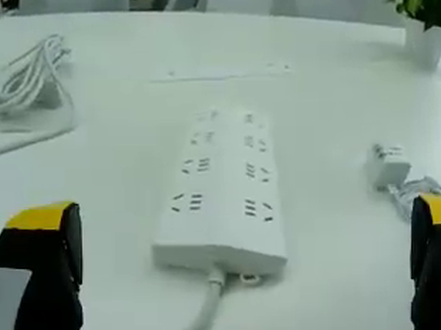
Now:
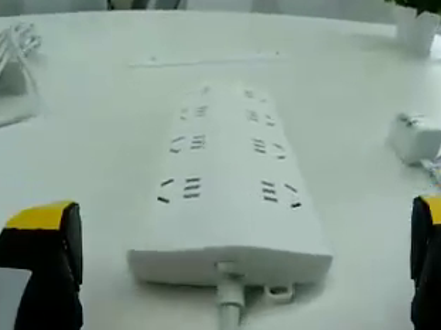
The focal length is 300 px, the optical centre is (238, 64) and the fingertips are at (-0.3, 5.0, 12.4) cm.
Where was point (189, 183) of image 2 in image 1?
[194, 198]
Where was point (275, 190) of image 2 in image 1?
[255, 207]
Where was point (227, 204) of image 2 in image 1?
[219, 215]
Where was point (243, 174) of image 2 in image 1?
[233, 194]
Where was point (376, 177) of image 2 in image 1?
[347, 198]
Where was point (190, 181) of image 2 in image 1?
[195, 197]
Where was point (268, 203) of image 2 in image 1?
[248, 216]
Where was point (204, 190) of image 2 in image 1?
[204, 204]
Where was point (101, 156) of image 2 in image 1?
[128, 169]
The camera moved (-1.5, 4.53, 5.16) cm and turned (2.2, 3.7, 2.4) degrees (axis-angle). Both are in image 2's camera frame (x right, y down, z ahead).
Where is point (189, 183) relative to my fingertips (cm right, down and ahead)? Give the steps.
Match in image 1: (194, 198)
Lens distortion: too large to triangulate
Depth by eye ≈ 14.3 cm
Right of the camera ≈ -2.5 cm
Down from the camera ≈ 6.0 cm
From the fingertips = (right, down, depth) − fingertips = (-2.5, 6.0, 14.3) − (-0.3, 5.0, 12.4) = (-2.2, 1.0, 1.9) cm
Would the fingertips close on that exact spot? no
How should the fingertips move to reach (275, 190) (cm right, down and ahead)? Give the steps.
Match in image 1: (255, 207)
Lens distortion: significant, but it mostly cancels in the depth
Without the rotation = (255, 207) rotated by (-2.2, -3.7, -2.4) degrees = (242, 221)
Parallax in x = 242 − 275 = -33 px
Pixels from centre = 242 − 238 = 4 px
Depth = (focal length × move right − pixels from centre × move ahead) ÷ parallax = (300 × (-1.5) − 4 × 5.16) ÷ (-33) = (-450 − 20.64) ÷ (-33) = -470.64 ÷ (-33) = 14.3 cm
Right of the camera ≈ 1.9 cm
Down from the camera ≈ 6.4 cm
From the fingertips = (right, down, depth) − fingertips = (1.9, 6.4, 14.3) − (-0.3, 5.0, 12.4) = (2.2, 1.4, 1.9) cm
Would the fingertips close on that exact spot? no
